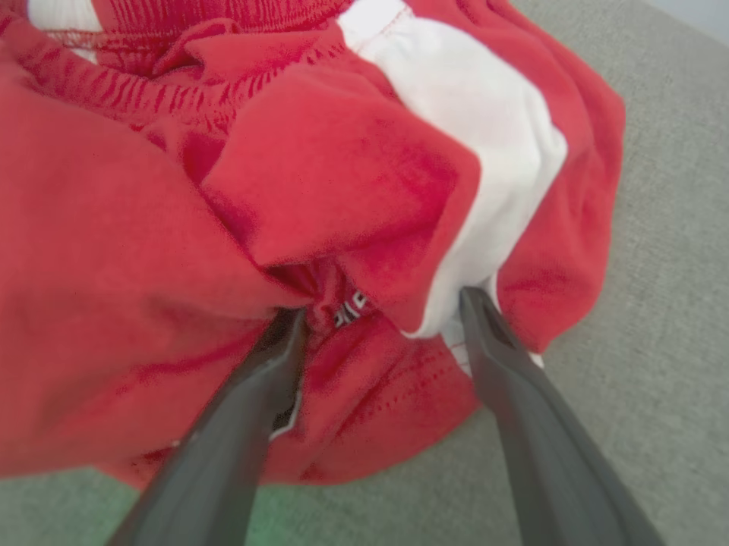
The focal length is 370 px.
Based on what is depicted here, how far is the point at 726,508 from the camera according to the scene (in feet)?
0.238

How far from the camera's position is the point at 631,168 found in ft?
0.345

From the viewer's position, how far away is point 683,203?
0.331ft

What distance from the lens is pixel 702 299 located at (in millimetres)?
90

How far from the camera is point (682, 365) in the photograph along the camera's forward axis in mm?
84

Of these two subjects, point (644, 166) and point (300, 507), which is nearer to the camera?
point (300, 507)

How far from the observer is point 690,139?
0.112 meters

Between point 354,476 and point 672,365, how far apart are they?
0.081 m

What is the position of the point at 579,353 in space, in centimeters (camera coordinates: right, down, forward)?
(5.2, 1.9, 8.4)

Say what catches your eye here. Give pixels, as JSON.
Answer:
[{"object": "crumpled red garment", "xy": [87, 227]}]

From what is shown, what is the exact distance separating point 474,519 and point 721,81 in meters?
0.175

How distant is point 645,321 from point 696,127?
7.7 cm

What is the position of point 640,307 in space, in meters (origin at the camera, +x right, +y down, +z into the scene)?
(0.071, 0.009, 0.089)

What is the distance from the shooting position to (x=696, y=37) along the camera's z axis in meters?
0.137

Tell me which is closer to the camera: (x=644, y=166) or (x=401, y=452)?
(x=401, y=452)

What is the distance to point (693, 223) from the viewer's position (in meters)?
0.099

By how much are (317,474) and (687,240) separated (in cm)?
11.5
